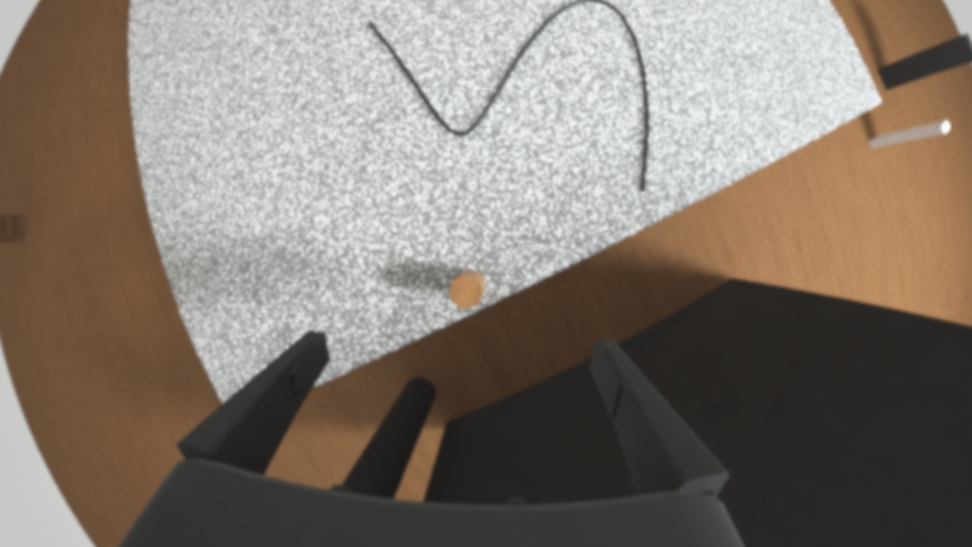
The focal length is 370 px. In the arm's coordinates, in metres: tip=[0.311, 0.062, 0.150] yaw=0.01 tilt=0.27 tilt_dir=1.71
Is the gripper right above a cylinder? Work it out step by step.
Cylinder: pixel (468, 289)
Where the gripper would land: (478, 297)
Offset right in the picture ≈ -0.004 m
Offset up in the picture ≈ 0.013 m
Picture right, in the arm's axes = (cos(yaw), sin(yaw)) = (cos(0.01), sin(0.01)) = (1.000, 0.010)
Picture up, in the arm's axes = (-sin(yaw), cos(yaw)) = (-0.010, 1.000)
Move = offset right · picture right + offset up · picture up = -0.004 · (1.000, 0.010) + 0.013 · (-0.010, 1.000) = (-0.004, 0.013) m
Target = tip + move = (0.311, 0.062) + (-0.004, 0.013) = (0.307, 0.075) m
Distance to move = √((-0.004)² + 0.013²) = 0.014 m
Lined up (within 0.02 m)? 0.014 < 0.02, so yes
